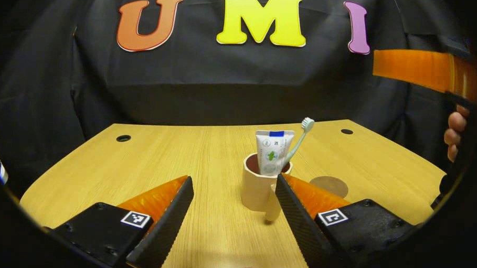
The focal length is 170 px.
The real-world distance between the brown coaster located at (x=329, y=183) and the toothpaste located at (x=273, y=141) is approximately 22.0 cm.
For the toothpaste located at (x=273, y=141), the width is 3.5 cm.
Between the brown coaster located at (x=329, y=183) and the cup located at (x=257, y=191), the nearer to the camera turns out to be the cup.
